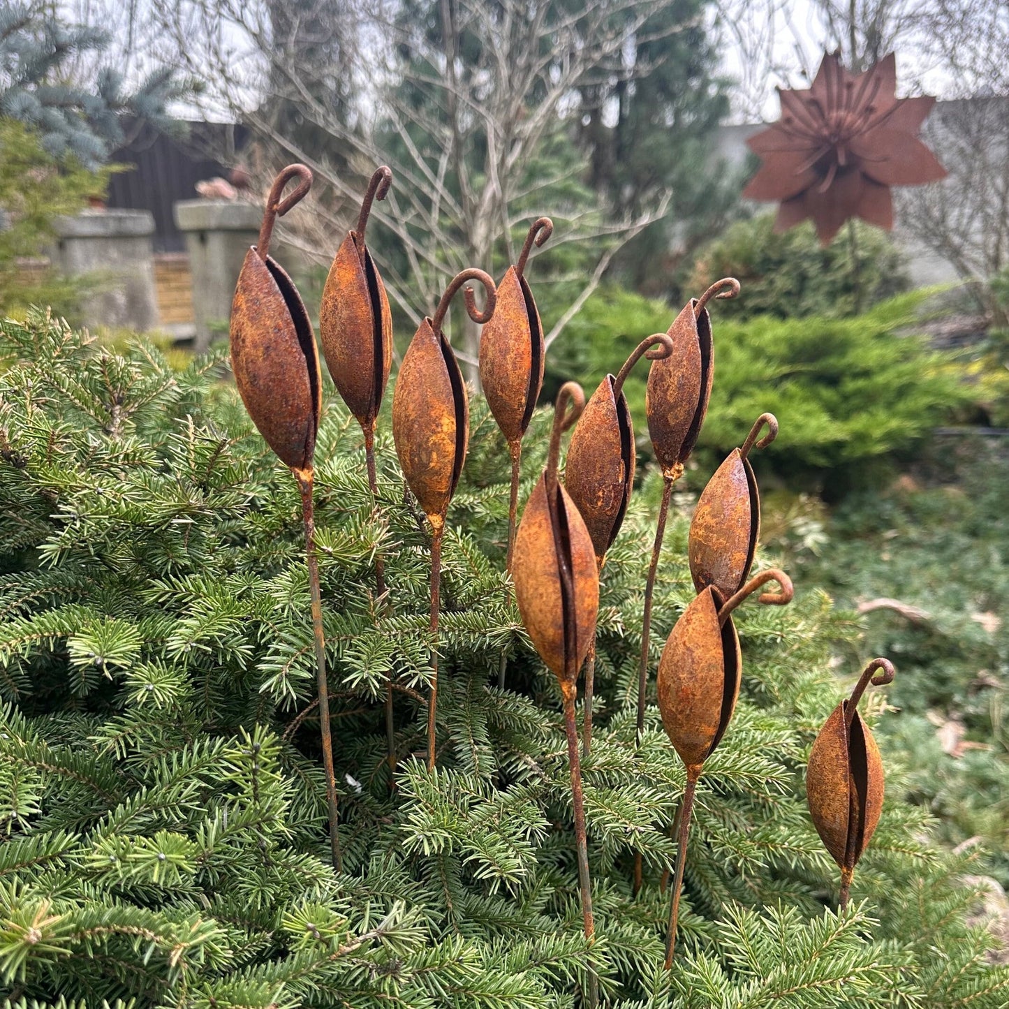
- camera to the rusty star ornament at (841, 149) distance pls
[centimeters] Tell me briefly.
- Approximately 174.4 centimetres.
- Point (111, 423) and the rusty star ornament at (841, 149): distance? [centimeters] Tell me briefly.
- 137.6 centimetres or so.
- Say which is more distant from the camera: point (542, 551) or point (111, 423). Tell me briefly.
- Point (111, 423) is deeper.
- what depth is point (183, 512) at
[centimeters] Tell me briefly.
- Roughly 73.2 centimetres.
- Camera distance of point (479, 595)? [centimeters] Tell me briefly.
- About 75.5 centimetres from the camera.
